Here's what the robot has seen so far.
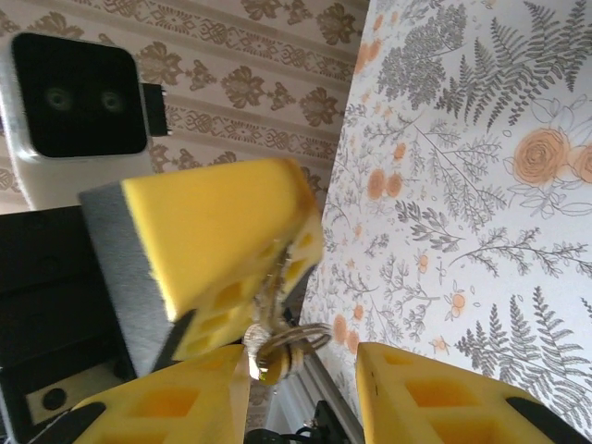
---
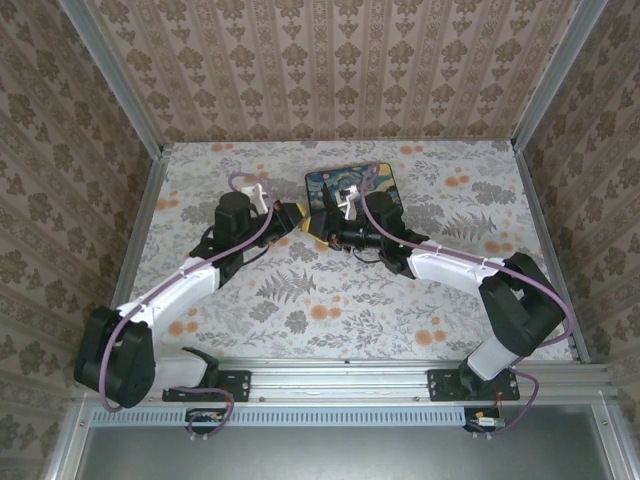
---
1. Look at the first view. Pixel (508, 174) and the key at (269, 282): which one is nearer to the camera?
The key at (269, 282)
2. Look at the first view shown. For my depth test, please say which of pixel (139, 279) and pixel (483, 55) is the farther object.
Pixel (483, 55)
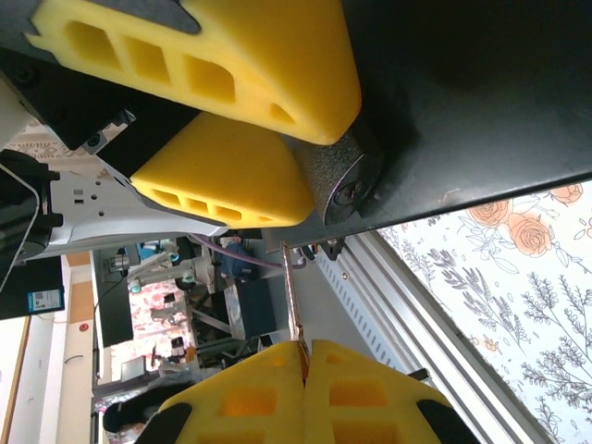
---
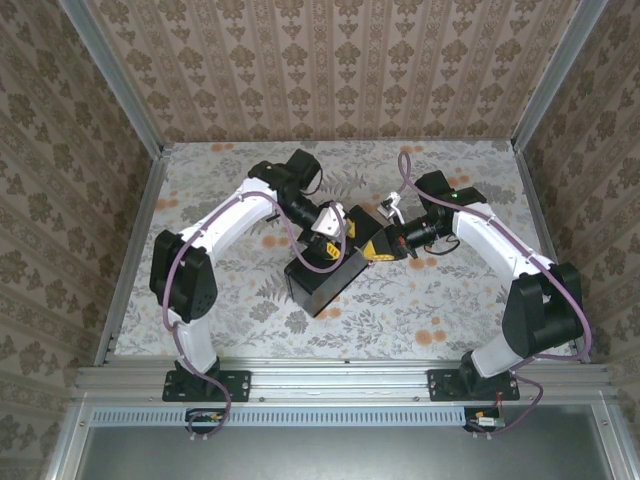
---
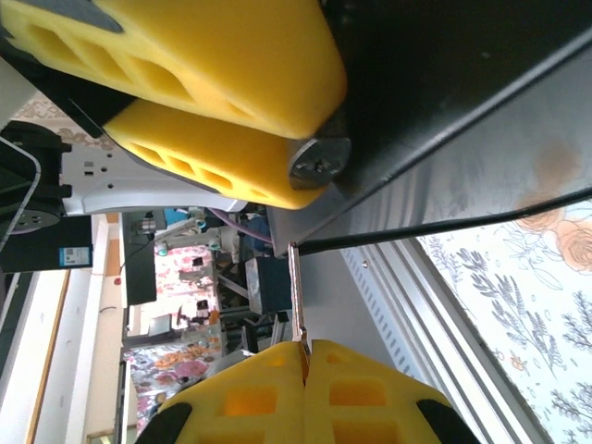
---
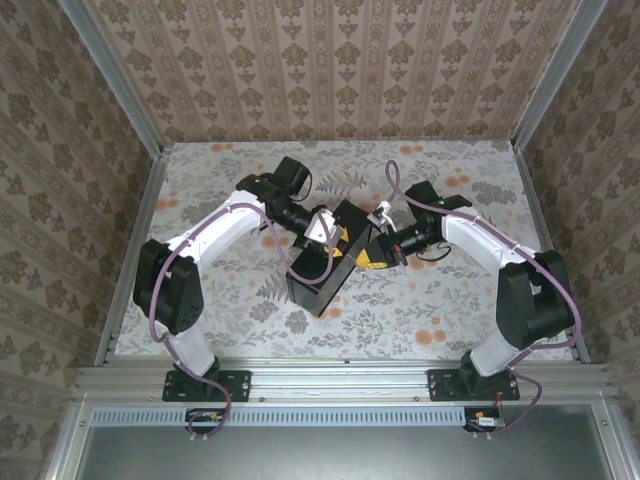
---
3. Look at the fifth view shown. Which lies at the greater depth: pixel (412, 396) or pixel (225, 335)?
Pixel (225, 335)
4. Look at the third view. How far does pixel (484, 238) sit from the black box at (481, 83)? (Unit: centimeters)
24.4 cm
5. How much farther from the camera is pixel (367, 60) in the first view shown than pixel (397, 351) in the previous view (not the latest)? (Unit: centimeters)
10.8 cm
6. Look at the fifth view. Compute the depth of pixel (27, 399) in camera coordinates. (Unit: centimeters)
355.3 cm
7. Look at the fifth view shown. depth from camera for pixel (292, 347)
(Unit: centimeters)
8.5 cm
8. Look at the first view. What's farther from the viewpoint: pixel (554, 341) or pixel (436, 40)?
Pixel (436, 40)
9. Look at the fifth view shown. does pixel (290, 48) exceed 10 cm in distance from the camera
No
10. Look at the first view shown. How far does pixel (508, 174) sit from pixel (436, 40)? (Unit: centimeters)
19.0 cm
